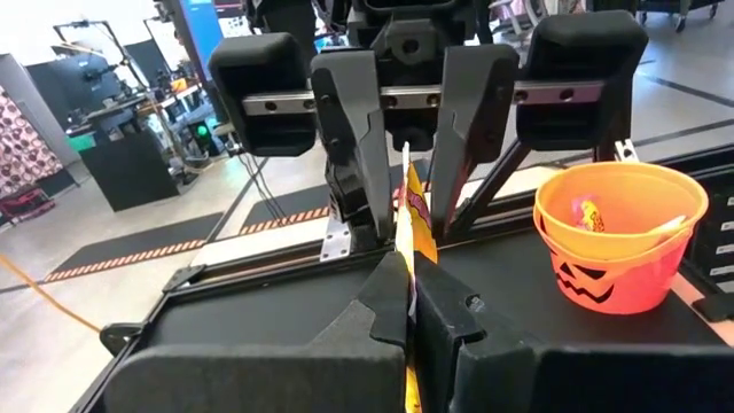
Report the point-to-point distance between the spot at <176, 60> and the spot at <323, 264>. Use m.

5.35m

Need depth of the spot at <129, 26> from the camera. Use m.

4.43m

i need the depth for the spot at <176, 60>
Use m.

4.86m

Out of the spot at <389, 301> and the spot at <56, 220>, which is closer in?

The spot at <389, 301>

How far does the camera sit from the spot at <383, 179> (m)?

0.13m

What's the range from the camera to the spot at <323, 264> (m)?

0.60m

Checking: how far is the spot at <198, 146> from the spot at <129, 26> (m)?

1.58m

